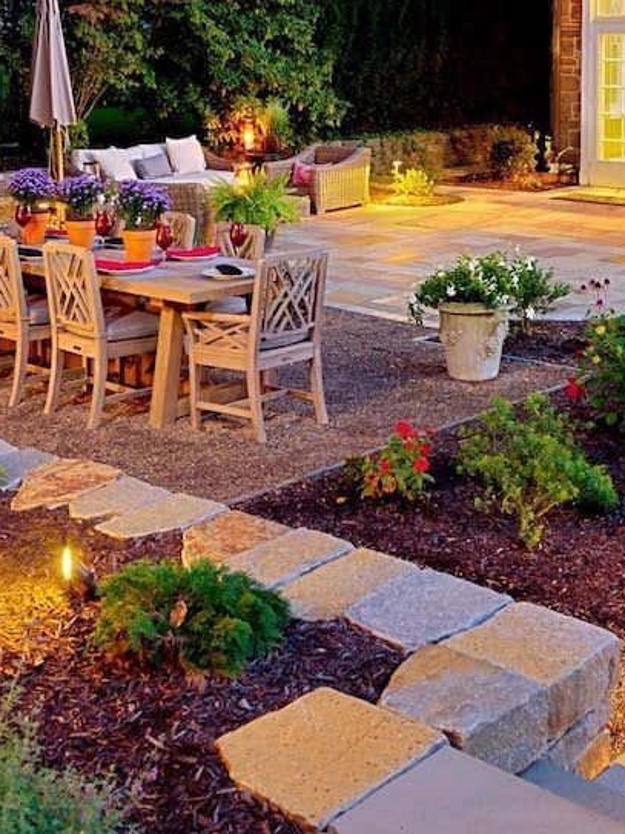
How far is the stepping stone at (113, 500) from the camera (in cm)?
518.9
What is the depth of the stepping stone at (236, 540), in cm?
467.6
